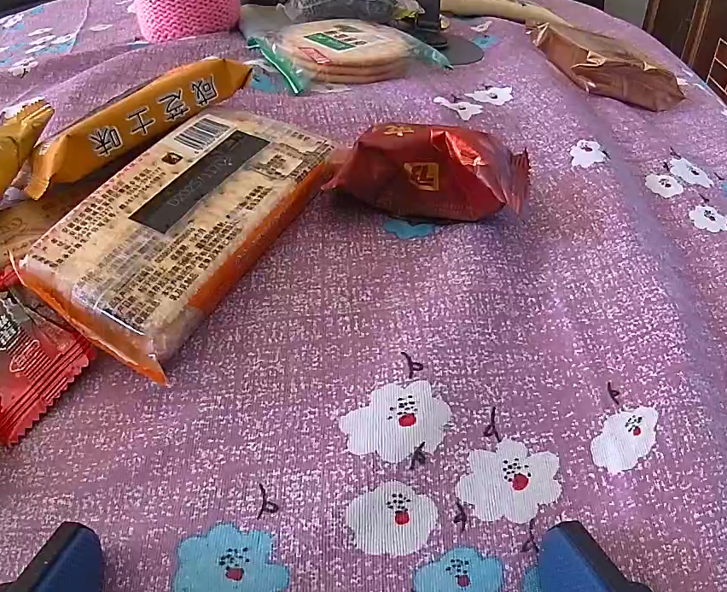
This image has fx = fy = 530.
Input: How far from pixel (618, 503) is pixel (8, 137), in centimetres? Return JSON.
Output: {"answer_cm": 23.9}
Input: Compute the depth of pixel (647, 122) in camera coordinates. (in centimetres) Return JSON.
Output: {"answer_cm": 26.4}
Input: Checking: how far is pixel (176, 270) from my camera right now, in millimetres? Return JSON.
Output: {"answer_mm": 140}
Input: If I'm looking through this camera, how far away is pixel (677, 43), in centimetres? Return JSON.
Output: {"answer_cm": 119.1}
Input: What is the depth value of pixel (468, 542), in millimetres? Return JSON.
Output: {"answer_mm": 110}
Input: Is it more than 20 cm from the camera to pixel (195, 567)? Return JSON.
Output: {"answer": false}
